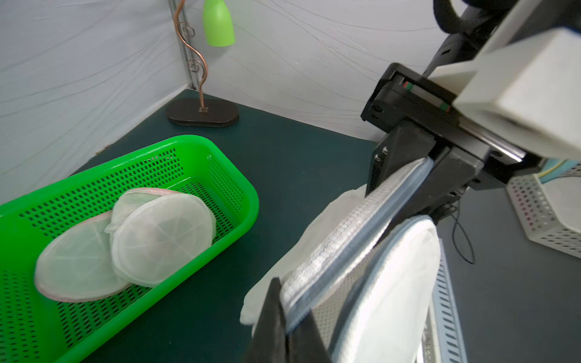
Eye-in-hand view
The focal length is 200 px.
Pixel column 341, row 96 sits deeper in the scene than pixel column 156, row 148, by 22.8cm.
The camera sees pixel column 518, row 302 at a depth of 40.1cm.
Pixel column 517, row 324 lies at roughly 37.6cm from the camera.
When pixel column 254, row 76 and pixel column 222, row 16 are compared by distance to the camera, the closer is pixel column 222, row 16.
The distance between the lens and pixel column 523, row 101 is 6.8cm.
